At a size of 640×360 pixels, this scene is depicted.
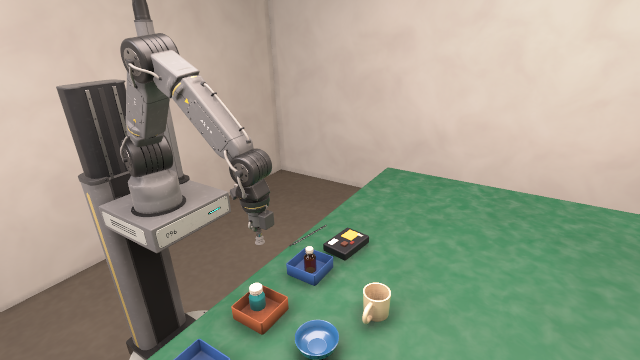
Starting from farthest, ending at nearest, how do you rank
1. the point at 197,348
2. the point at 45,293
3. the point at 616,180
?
the point at 616,180 → the point at 45,293 → the point at 197,348

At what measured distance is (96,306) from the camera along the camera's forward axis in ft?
6.532

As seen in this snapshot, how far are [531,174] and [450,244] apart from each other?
1814 mm

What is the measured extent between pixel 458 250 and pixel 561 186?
1.867 m

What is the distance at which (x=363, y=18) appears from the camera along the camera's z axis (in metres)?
2.789

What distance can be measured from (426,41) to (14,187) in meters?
2.796

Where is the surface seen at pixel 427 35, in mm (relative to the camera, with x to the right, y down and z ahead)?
(800, -1075, 2570)

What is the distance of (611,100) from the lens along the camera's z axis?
6.968 feet

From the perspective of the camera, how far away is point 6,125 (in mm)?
1833

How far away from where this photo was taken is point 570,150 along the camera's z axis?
7.643 feet

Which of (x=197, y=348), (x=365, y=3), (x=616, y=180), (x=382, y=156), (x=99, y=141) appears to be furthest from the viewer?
(x=382, y=156)

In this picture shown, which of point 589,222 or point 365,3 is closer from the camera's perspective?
point 589,222

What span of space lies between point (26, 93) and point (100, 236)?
126.4cm

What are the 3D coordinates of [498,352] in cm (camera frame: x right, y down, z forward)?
(38.0, 36.7, 73.6)

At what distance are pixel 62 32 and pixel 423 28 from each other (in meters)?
2.329

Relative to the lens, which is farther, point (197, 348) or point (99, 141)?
point (99, 141)

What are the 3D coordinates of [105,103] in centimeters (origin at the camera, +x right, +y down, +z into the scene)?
(-66.4, -23.7, 106.9)

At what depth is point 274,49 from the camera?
337.4 cm

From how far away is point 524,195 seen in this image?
4.615 feet

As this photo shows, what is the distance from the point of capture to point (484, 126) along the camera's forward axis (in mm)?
2573

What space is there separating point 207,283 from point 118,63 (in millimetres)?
1527

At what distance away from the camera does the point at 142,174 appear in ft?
3.292
